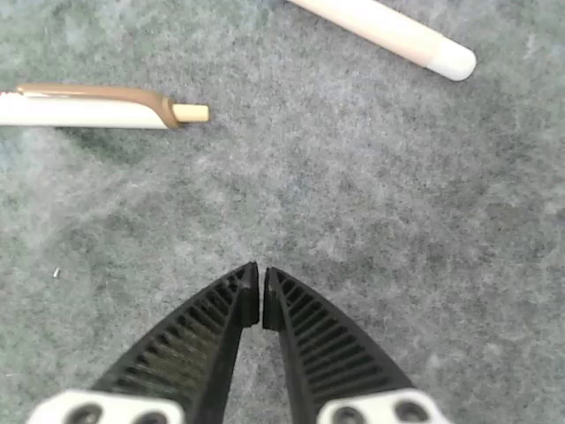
[request] Quick one: depth of the point at (20, 211) (cm)? A rough figure will do.
[reply] roughly 15 centimetres
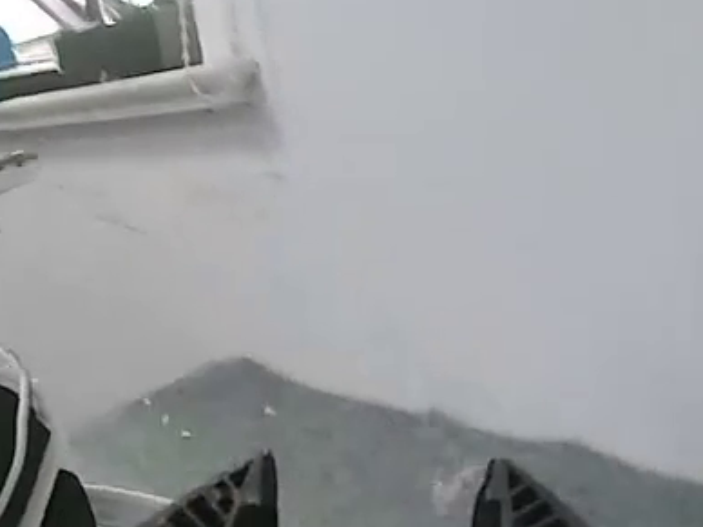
[request] Quick one: depth of the point at (327, 37) (cm)? A rough figure will do.
[reply] roughly 57 centimetres
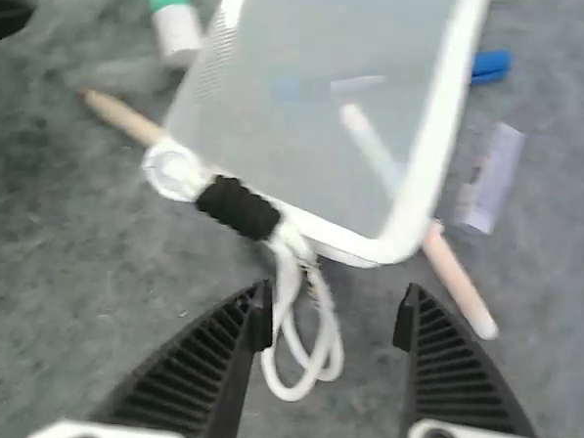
[request] Quick one: depth of the point at (505, 362) (cm)? A rough figure will do.
[reply] roughly 24 centimetres
